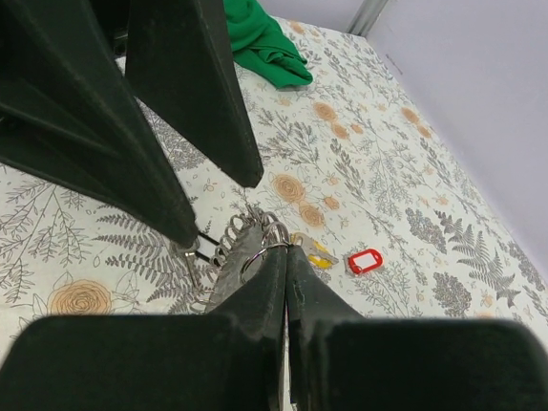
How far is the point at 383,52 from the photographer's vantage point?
77.6cm

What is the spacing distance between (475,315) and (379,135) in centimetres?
29.1

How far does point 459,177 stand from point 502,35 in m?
0.232

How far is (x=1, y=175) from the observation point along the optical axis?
0.992 feet

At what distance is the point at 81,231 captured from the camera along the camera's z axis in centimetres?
30.1

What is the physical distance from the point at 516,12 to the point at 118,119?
26.43 inches

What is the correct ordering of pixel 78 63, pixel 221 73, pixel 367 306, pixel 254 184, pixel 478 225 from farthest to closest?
pixel 478 225 > pixel 367 306 > pixel 254 184 > pixel 221 73 > pixel 78 63

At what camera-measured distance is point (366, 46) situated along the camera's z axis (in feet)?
2.501

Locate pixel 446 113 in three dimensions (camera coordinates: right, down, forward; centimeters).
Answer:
(31.8, -17.0, 67.4)

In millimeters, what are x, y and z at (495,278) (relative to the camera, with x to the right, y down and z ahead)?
(296, 98, 485)

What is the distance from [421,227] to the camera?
0.483 meters

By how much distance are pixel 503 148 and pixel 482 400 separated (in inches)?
26.65

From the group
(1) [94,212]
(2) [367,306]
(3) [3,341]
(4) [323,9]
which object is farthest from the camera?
(4) [323,9]

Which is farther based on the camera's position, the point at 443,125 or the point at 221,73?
the point at 443,125

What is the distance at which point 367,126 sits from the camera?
1.886 ft

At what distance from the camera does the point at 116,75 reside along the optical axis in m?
0.104

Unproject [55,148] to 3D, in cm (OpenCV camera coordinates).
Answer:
(-7.4, -1.9, 12.8)

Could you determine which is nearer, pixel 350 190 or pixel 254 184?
pixel 254 184

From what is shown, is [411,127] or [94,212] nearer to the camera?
[94,212]

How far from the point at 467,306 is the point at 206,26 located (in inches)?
17.08

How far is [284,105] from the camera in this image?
516 millimetres

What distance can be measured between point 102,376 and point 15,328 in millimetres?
272

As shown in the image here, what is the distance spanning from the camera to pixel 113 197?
127 mm
